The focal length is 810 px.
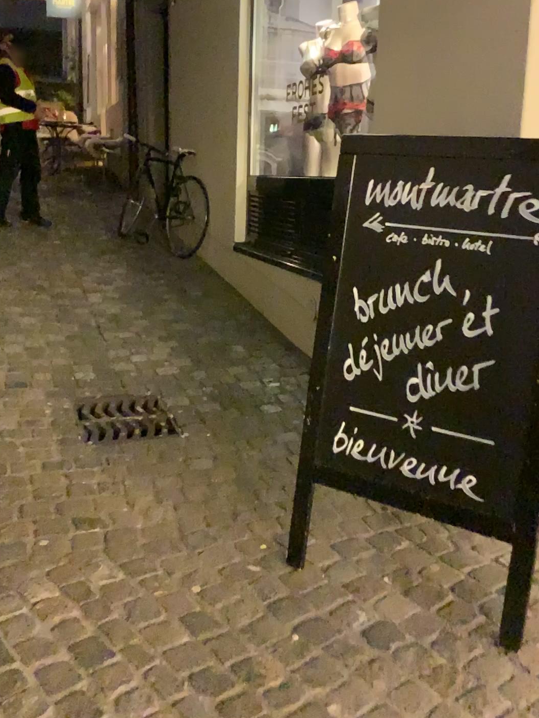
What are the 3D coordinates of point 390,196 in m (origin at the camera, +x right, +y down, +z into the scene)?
(0.33, -0.44, 2.17)

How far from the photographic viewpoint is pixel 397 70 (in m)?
3.03

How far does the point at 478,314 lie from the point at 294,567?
0.89 meters

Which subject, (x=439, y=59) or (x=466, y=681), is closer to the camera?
(x=466, y=681)

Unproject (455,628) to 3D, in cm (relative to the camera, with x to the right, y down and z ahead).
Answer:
(47, 68, 209)

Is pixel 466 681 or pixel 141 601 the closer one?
pixel 466 681

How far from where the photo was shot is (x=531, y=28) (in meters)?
2.34

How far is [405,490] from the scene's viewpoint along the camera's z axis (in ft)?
7.07

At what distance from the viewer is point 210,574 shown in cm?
231

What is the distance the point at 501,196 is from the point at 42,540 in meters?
1.61

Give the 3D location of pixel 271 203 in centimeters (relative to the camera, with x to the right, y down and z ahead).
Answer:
(1, -92, 477)

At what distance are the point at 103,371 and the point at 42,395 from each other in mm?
393

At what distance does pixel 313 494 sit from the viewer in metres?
2.72

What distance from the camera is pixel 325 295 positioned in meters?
2.25

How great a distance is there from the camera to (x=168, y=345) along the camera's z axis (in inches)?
170

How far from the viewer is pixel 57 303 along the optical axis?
4.91 metres

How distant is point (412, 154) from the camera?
214cm

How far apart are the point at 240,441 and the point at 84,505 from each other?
0.74m

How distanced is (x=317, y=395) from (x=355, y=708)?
80 centimetres

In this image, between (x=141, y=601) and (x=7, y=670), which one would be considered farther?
(x=141, y=601)

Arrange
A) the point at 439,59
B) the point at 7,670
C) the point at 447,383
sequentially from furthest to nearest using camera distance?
the point at 439,59
the point at 447,383
the point at 7,670

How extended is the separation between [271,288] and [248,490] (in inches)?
76.7

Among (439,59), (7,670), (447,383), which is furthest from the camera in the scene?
(439,59)
